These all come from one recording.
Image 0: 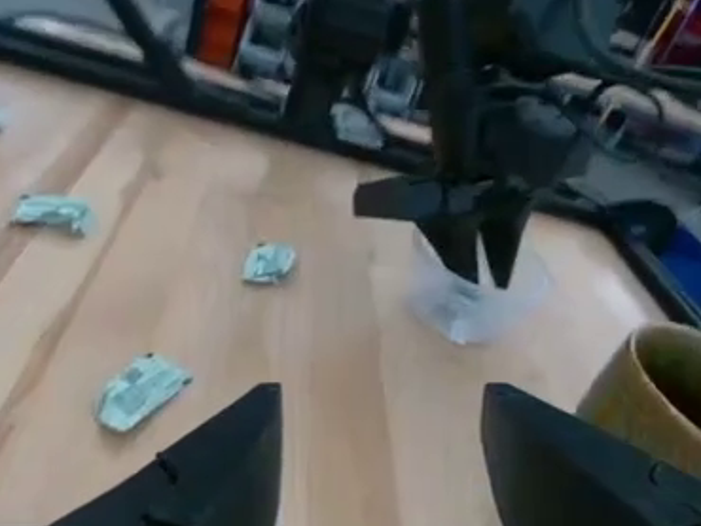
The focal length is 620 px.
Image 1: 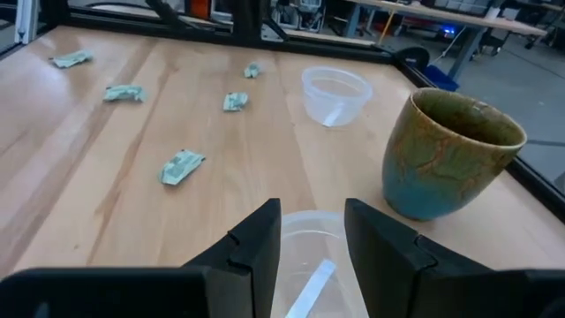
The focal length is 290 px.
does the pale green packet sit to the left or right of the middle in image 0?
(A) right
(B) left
(B)
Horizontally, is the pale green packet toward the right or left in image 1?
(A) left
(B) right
(A)
